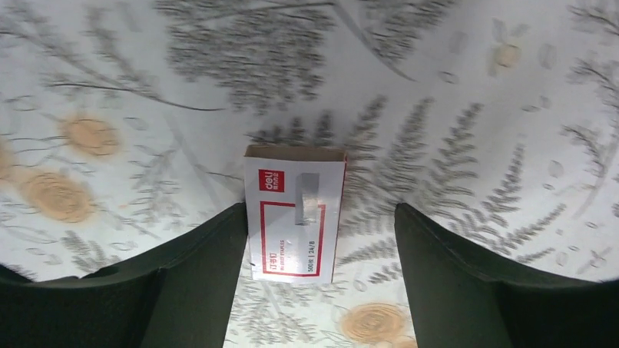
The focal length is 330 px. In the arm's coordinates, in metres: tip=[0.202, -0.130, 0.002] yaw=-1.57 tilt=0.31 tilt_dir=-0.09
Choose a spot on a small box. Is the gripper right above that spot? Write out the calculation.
Small box: pixel (292, 174)
Spot straight below the gripper: (322, 208)
Gap right in the picture ~ -0.012 m
Gap up in the picture ~ 0.024 m
Picture right, in the arm's axes = (cos(yaw), sin(yaw)) = (cos(-1.57), sin(-1.57)) = (0.001, -1.000)
Picture up, in the arm's axes = (-sin(yaw), cos(yaw)) = (1.000, 0.001)
Move = gap right * picture right + gap up * picture up = -0.012 * (0.001, -1.000) + 0.024 * (1.000, 0.001) = (0.024, 0.012) m
New position = tip + move = (0.202, -0.130) + (0.024, 0.012) = (0.226, -0.118) m
Length of the move = sqrt(0.024**2 + 0.012**2) = 0.027 m
Lined up (within 0.02 m)? 0.027 >= 0.02, so no
